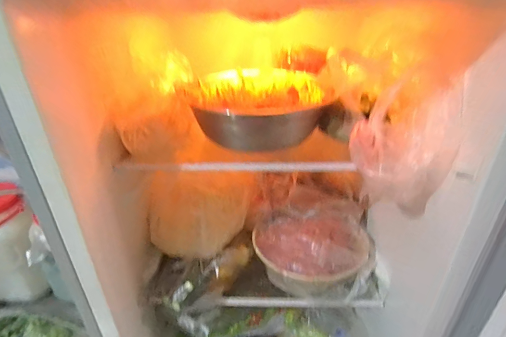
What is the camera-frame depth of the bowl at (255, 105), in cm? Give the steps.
Opposite edges: (178, 94), (334, 94)
True span across the line of sight: about 24.5 cm
Apparent span = 334 - 178 = 156 px
Focal length: about 320 px
Depth = focal length * true span / apparent span = 320 * 24.5 / 156 = 50.3 cm
